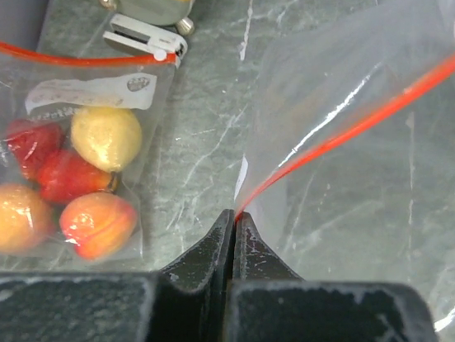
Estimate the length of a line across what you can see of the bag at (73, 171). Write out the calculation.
Actual size ≈ 24.0 cm
Endpoints: (67, 258), (82, 60)
Apparent size = sqrt((82 - 67)^2 + (258 - 60)^2) = 199 px
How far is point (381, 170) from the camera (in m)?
0.396
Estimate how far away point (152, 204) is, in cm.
39.7
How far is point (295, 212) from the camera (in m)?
0.390
